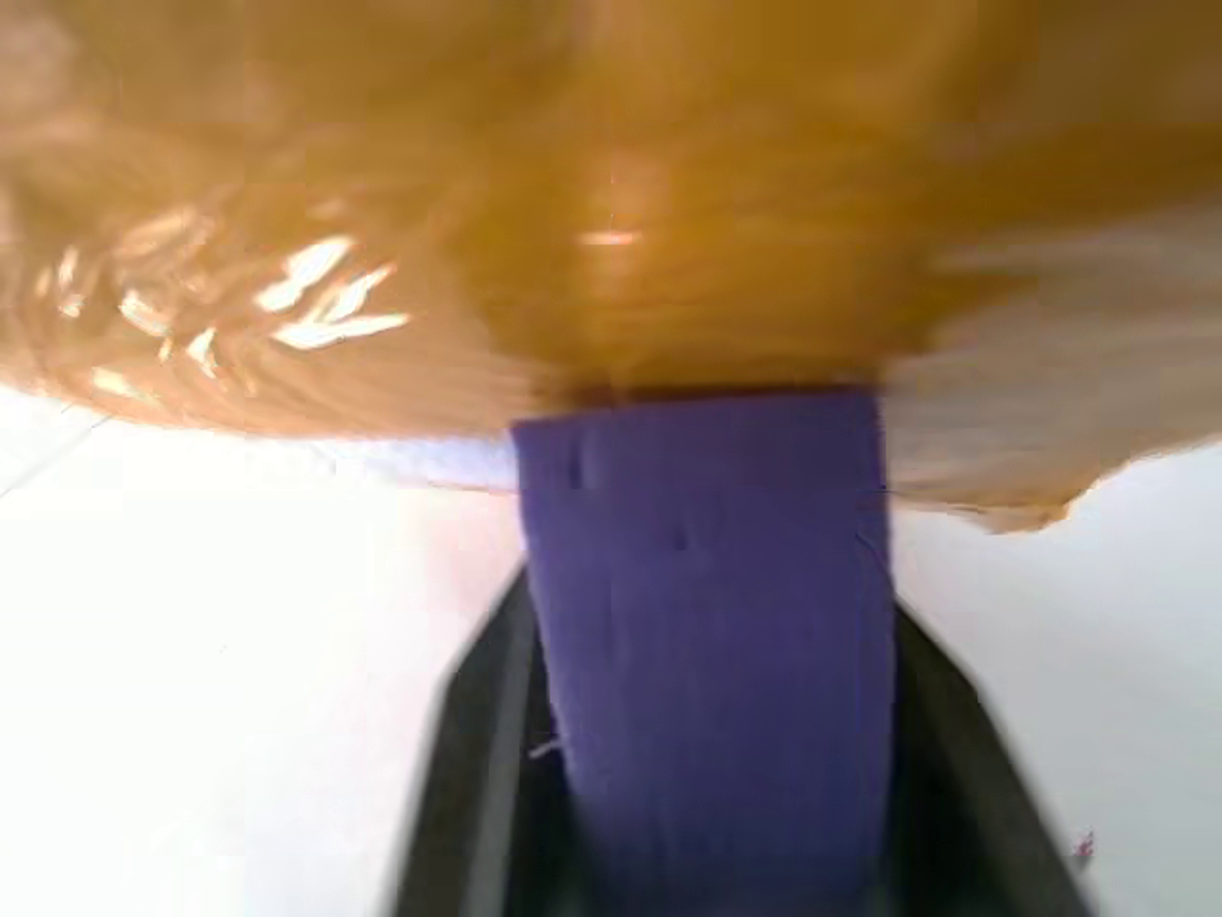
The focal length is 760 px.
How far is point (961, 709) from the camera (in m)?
0.066
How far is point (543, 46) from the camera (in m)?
0.041
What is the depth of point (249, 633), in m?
0.207
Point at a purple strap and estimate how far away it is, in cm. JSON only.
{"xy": [711, 581], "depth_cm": 5.5}
